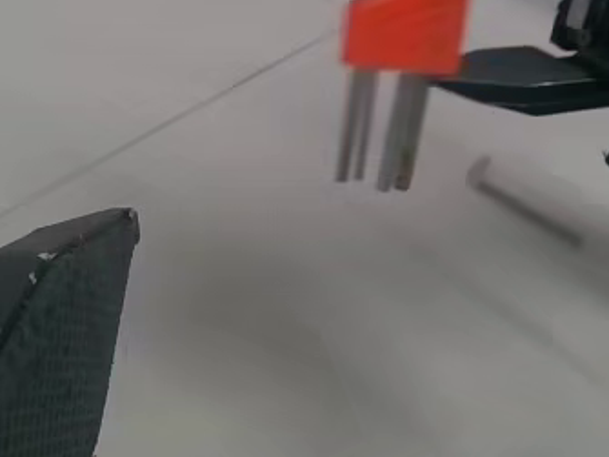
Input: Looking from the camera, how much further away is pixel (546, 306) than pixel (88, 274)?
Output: 0.236 m
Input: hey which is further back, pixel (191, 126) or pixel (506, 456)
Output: pixel (191, 126)
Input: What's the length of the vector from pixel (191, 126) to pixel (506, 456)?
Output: 0.199 m
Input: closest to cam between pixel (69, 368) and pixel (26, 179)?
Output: pixel (69, 368)
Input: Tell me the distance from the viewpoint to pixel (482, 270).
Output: 0.325 m
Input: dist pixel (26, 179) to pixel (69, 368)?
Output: 0.237 m
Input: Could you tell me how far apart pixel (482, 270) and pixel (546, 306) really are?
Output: 0.032 m
